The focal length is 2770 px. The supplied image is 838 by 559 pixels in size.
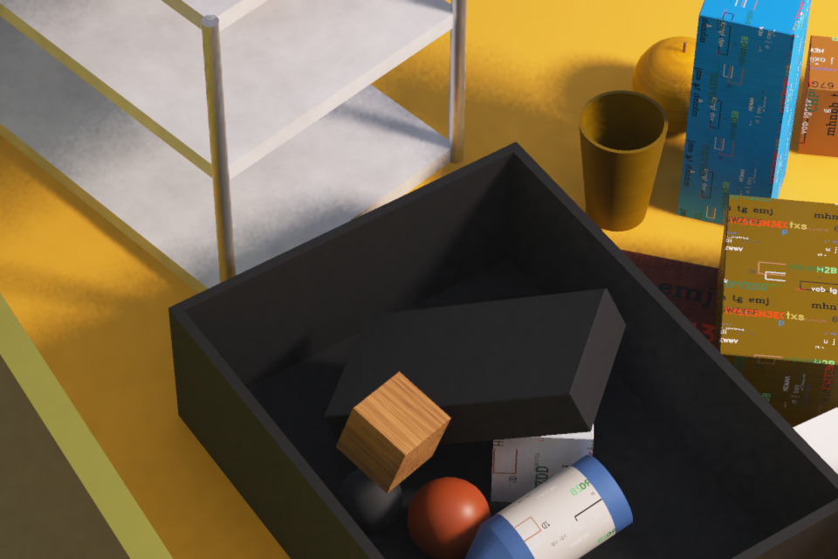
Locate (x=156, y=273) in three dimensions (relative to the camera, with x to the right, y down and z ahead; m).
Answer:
(-0.203, -0.004, 2.138)

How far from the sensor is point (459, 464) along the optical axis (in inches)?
79.13

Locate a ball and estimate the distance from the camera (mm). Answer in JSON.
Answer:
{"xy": [447, 517], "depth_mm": 1912}

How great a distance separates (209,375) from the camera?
1.937m

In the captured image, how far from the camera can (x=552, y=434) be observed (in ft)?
6.241

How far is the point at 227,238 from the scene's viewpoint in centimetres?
203.3

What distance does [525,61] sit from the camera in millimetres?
2298

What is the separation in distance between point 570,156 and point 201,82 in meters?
0.337

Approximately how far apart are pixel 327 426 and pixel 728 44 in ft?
1.335

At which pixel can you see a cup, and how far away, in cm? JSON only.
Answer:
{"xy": [620, 156], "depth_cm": 209.4}

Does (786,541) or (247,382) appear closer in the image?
(786,541)

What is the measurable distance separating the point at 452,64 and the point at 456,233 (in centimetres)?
14.3

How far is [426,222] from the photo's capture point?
2052 mm

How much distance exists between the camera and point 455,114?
7.146 ft

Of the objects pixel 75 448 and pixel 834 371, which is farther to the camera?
pixel 834 371

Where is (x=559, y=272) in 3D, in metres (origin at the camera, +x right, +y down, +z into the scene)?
(0.105, -0.005, 2.079)

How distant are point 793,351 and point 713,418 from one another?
0.244 feet

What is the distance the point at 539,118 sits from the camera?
2254 millimetres
